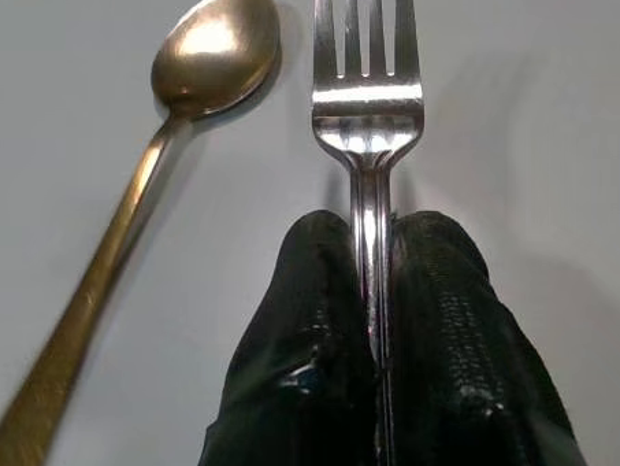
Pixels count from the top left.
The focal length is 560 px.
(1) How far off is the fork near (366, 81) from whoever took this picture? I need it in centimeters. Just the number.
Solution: 12.1
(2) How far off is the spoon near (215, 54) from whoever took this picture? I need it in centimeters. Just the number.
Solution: 17.0
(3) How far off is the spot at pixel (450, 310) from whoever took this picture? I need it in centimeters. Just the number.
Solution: 6.9
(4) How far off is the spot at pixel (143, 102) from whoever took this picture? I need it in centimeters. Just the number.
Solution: 17.3
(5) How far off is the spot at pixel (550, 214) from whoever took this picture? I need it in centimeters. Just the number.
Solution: 13.3
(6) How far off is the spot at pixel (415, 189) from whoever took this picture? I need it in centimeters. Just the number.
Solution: 14.1
